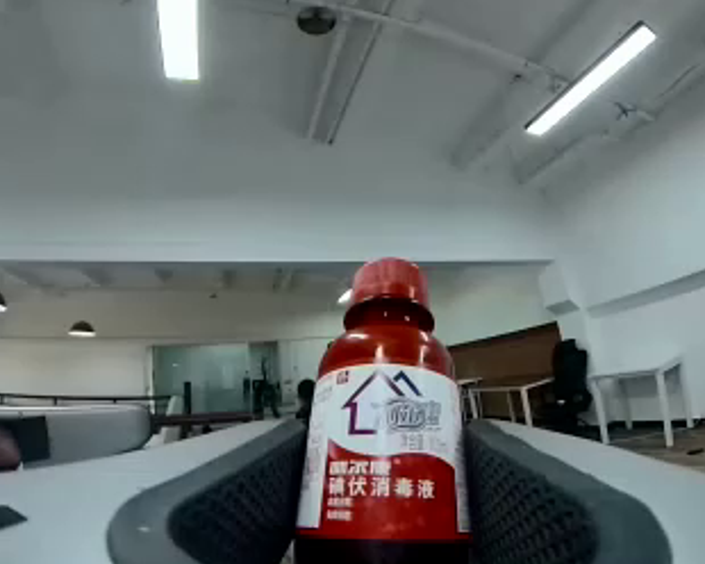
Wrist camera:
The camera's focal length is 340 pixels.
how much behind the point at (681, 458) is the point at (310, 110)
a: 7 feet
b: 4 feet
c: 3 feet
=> b
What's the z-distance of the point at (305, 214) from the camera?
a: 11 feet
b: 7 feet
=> a
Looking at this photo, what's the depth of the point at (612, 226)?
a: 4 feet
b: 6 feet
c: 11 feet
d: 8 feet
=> c
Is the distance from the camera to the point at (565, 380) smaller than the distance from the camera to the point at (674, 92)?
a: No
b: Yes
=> a
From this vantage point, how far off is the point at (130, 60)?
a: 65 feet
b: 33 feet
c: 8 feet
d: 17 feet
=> c
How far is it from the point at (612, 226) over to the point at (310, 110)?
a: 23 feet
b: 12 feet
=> b
